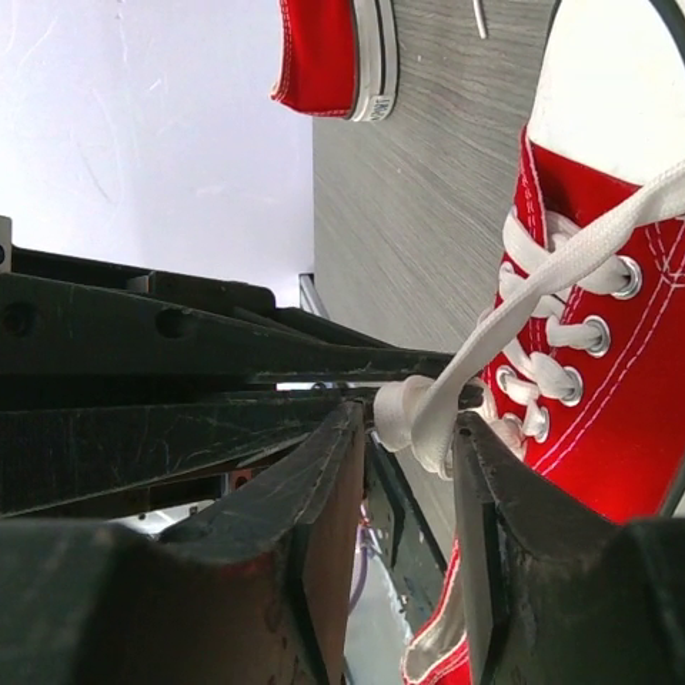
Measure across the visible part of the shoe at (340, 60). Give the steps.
Actual span ≈ 6.6 cm
Edge pixels: (283, 60), (397, 60)
Apparent span = 397 - 283 = 114 px
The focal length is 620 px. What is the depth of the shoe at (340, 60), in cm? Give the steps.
Depth = focal length · actual span / apparent span = 620 · 6.6 / 114 = 35.9 cm
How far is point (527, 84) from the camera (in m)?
0.242
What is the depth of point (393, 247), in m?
0.422
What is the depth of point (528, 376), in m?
0.178
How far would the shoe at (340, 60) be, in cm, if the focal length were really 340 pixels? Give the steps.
Depth = focal length · actual span / apparent span = 340 · 6.6 / 114 = 19.7 cm
